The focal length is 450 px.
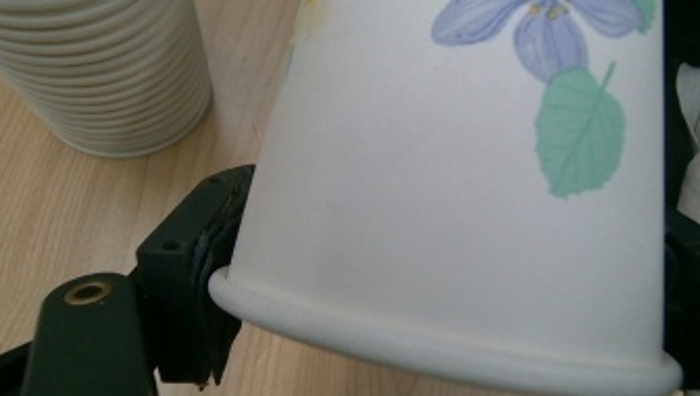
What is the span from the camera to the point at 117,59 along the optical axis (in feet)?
0.462

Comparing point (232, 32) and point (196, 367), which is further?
point (232, 32)

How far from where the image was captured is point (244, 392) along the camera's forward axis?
0.169 m

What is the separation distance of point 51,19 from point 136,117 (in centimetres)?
5.5

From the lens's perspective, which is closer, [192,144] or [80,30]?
[80,30]

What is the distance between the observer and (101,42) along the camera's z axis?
0.431 ft

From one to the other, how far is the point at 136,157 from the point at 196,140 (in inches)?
1.02

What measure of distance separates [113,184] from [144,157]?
17 millimetres

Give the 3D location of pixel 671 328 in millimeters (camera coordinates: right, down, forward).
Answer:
(49, 20, 68)

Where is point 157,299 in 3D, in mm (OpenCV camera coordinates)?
(-28, 15, 67)

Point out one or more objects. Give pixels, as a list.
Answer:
- cup (465,180)

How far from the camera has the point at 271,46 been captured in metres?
0.227

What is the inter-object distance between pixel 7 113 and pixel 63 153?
0.101ft

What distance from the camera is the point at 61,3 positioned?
115 millimetres

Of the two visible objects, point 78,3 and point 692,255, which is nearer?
point 692,255

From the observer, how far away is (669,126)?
0.872ft

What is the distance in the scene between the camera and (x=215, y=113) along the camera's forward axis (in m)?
0.209

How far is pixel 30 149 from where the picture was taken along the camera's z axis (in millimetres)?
190
